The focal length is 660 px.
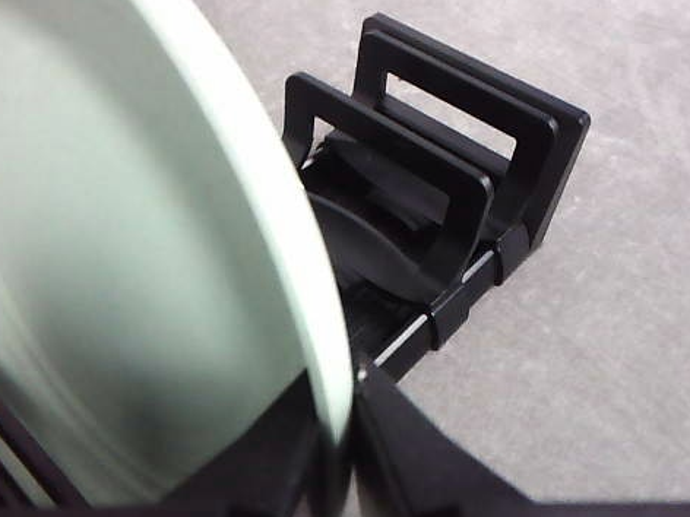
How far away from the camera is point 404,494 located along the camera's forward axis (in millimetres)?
82

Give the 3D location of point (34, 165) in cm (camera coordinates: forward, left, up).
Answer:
(15.9, 7.4, 2.2)

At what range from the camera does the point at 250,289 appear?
0.131 m

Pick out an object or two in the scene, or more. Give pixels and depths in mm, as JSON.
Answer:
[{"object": "green plate", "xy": [84, 228], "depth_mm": 158}]

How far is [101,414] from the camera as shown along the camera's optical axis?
183 millimetres

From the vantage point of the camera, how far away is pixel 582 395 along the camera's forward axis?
10.93 inches

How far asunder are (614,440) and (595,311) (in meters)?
0.064

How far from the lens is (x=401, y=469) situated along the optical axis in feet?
0.287

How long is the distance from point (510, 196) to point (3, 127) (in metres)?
0.213

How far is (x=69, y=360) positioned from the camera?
0.604 ft

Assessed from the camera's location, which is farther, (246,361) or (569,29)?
(569,29)

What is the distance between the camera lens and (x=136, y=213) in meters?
0.145

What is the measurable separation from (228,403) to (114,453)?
2.20 inches

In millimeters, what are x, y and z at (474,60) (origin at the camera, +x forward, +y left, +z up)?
(300, -59, 90)

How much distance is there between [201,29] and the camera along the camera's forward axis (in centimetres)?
9.2

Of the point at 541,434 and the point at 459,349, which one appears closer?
the point at 541,434

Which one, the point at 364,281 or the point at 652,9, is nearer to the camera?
the point at 364,281

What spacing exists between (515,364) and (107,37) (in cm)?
21.8
